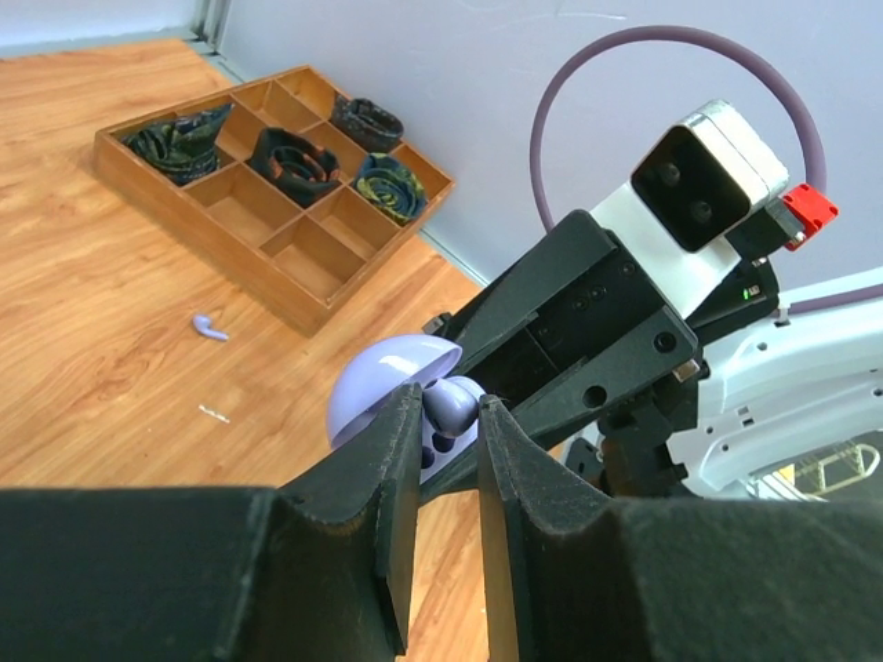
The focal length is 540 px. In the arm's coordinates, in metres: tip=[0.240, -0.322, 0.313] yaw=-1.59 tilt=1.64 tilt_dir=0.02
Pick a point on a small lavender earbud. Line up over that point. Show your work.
Small lavender earbud: pixel (449, 406)
Spot straight below the gripper: (447, 402)
Offset right in the picture ≈ -0.004 m
Offset up in the picture ≈ -0.008 m
Picture right, in the arm's axes = (cos(yaw), sin(yaw)) = (cos(-1.59), sin(-1.59)) = (-0.019, -1.000)
Picture up, in the arm's axes = (-sin(yaw), cos(yaw)) = (1.000, -0.019)
Move = offset right × picture right + offset up × picture up = -0.004 × (-0.019, -1.000) + (-0.008) × (1.000, -0.019) = (-0.008, 0.004) m
Goal = tip + move = (0.240, -0.322) + (-0.008, 0.004) = (0.232, -0.318) m
Distance to move = √((-0.008)² + 0.004²) = 0.009 m
Lined up before moving (within 0.02 m)? 0.009 < 0.02, so yes
